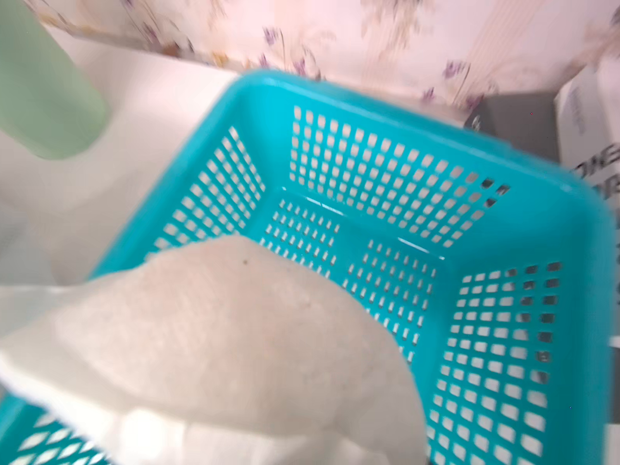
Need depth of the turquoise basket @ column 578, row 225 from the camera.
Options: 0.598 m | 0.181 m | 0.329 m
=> 0.181 m
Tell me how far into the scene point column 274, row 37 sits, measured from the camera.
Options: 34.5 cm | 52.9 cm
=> 34.5 cm
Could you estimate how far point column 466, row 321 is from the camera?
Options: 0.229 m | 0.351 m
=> 0.229 m
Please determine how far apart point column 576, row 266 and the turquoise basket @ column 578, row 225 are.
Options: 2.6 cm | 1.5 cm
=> 2.6 cm
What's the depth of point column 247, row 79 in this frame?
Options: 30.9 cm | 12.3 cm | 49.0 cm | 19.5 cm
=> 19.5 cm
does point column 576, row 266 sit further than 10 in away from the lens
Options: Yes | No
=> No
